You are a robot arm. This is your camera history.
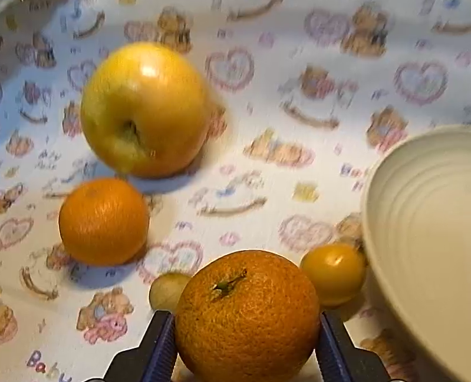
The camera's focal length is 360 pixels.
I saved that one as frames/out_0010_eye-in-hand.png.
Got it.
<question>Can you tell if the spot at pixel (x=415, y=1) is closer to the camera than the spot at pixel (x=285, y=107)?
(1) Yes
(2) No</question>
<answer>(1)</answer>
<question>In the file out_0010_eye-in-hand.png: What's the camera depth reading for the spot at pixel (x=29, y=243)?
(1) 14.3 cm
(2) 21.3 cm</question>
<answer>(2)</answer>
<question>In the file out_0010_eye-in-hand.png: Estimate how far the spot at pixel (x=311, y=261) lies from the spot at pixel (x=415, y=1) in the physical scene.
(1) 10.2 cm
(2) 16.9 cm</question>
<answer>(2)</answer>
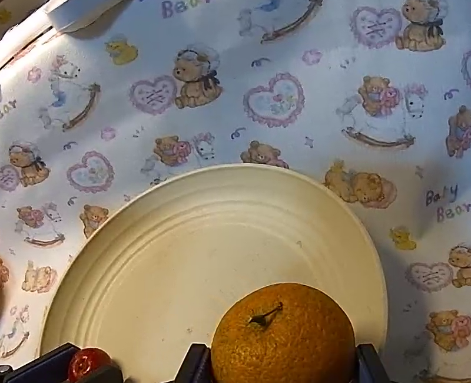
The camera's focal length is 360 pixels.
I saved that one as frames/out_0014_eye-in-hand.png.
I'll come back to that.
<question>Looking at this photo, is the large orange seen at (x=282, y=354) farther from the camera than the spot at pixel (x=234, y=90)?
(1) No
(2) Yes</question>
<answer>(1)</answer>
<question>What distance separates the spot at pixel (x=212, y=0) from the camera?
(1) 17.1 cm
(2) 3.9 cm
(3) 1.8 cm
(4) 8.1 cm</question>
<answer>(1)</answer>
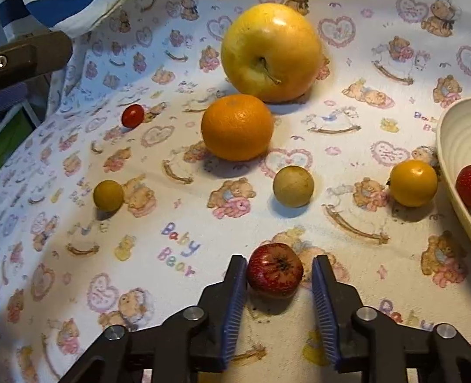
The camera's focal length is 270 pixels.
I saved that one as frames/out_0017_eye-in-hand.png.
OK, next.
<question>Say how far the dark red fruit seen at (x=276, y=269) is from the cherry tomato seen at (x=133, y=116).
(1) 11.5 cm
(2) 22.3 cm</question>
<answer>(2)</answer>
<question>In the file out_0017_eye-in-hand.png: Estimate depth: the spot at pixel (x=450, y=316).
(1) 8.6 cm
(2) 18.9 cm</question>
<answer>(1)</answer>
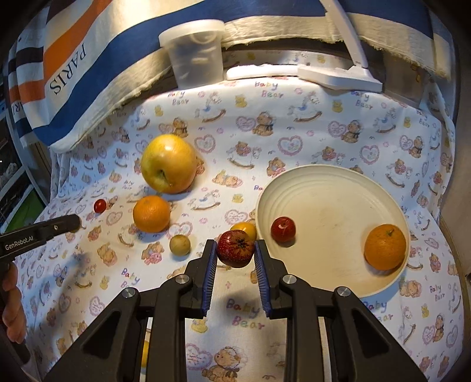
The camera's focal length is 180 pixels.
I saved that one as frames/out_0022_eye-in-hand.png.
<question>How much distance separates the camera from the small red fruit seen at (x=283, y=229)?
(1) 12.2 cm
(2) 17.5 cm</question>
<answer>(2)</answer>
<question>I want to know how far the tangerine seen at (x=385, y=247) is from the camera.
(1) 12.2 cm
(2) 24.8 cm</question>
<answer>(1)</answer>
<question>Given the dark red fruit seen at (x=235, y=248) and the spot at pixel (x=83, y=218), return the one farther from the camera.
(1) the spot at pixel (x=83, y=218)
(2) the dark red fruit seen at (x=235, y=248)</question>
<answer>(1)</answer>
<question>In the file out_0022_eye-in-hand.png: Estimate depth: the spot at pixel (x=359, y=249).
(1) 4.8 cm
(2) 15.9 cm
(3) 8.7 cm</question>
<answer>(2)</answer>
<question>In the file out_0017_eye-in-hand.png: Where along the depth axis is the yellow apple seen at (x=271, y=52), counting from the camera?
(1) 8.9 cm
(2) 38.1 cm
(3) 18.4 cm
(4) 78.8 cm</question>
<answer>(3)</answer>
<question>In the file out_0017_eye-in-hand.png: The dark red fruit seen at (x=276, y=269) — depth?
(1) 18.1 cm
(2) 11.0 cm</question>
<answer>(2)</answer>
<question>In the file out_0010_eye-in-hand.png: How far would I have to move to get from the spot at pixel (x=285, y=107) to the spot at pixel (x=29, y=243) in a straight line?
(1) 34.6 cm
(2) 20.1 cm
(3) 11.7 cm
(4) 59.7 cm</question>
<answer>(2)</answer>
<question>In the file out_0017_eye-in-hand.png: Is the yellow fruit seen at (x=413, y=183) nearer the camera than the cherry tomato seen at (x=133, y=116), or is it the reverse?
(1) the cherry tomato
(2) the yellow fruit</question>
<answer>(2)</answer>
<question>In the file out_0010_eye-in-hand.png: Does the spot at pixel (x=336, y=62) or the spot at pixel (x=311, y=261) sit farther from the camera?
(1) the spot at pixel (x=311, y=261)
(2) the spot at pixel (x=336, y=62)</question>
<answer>(2)</answer>
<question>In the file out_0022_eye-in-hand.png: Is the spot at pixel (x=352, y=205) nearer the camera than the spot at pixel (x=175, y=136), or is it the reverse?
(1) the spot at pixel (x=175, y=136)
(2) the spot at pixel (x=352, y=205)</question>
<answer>(2)</answer>
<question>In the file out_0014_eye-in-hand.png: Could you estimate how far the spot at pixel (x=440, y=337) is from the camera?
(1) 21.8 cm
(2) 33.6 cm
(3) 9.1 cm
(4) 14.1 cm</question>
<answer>(4)</answer>
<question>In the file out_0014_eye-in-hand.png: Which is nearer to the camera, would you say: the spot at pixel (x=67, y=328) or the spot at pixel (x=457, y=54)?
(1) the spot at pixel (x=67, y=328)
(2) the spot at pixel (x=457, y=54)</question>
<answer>(2)</answer>
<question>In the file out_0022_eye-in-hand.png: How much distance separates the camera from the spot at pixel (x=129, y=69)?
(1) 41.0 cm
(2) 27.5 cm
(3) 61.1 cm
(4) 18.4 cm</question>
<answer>(4)</answer>
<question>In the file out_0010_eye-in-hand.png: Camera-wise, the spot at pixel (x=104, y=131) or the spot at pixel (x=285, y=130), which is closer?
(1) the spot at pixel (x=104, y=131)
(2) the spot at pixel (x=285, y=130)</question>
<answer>(1)</answer>
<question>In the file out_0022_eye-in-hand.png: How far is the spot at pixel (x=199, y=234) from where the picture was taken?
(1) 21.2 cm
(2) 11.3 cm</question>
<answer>(1)</answer>
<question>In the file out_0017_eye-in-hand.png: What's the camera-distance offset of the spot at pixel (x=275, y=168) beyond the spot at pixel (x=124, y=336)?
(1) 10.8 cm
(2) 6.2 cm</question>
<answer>(1)</answer>
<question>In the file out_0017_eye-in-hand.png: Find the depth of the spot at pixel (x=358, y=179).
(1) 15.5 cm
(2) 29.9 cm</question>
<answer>(1)</answer>
